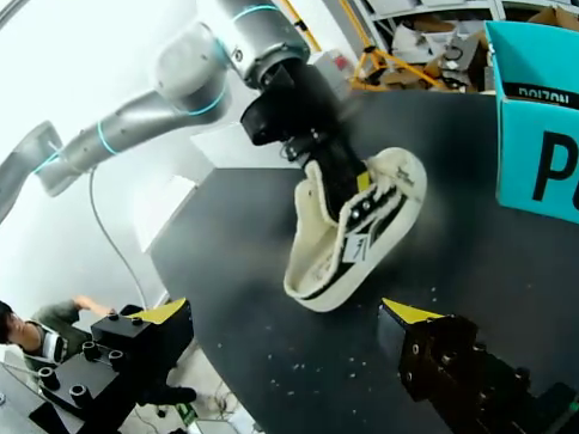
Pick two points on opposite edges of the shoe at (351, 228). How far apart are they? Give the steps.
Physical span ≈ 13.8 cm
Edge pixels: (298, 222), (404, 235)
Apparent span = sqrt((404 - 298)^2 + (235 - 222)^2) = 107 px
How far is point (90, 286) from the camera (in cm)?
127.3
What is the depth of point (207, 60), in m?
0.265
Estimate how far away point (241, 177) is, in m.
0.659
